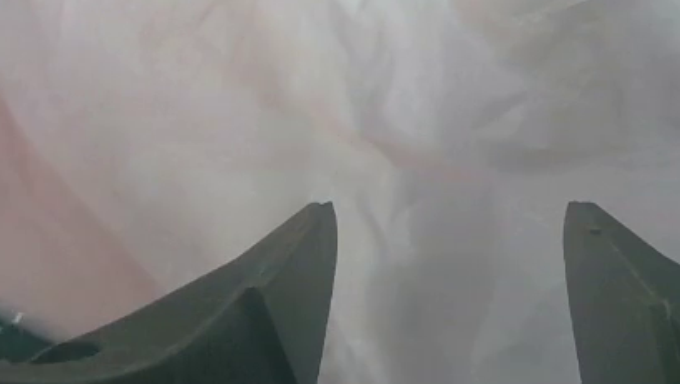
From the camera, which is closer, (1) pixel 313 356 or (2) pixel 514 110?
(1) pixel 313 356

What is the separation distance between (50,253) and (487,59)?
16.0cm

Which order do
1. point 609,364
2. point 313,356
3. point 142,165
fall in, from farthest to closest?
point 142,165, point 313,356, point 609,364

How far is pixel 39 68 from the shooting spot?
0.250m

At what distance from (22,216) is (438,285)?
14.4 cm

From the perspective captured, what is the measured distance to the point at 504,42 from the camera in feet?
0.642

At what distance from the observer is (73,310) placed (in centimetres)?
26.0

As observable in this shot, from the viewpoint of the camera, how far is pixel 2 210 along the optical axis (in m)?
0.263

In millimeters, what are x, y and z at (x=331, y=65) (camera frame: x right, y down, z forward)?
(-2, -37, 213)

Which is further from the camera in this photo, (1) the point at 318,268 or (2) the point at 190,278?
(2) the point at 190,278

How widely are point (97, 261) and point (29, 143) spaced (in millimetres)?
45

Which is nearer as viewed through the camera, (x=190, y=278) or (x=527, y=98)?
(x=527, y=98)

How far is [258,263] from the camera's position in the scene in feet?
0.365

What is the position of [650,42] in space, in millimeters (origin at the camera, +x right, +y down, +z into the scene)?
(86, -41, 185)

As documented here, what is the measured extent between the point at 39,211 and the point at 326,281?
0.496ft

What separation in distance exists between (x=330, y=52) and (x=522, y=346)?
10.1 centimetres

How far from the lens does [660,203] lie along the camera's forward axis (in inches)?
7.41

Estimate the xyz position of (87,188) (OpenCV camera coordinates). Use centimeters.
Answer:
(-8.0, -0.2, 25.1)

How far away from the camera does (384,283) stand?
8.43 inches

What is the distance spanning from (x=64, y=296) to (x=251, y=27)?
0.369 feet

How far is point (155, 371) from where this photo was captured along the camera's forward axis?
0.228 ft

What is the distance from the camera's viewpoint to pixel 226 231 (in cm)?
23.6

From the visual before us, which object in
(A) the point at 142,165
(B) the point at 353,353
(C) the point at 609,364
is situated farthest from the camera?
(A) the point at 142,165
